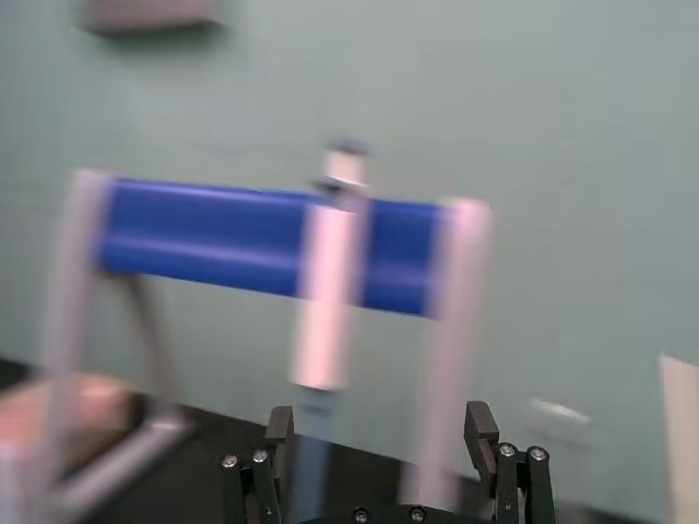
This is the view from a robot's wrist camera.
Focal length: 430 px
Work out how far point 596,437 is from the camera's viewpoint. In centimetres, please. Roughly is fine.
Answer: Approx. 61 centimetres
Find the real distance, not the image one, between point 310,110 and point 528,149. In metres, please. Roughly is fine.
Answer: Approx. 0.32 metres
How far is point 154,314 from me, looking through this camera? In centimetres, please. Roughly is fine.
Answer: Approx. 39 centimetres
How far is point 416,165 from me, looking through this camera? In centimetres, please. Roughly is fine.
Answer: Approx. 62 centimetres
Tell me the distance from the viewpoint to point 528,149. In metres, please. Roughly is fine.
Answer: Approx. 0.56 metres
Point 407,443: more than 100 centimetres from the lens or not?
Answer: No
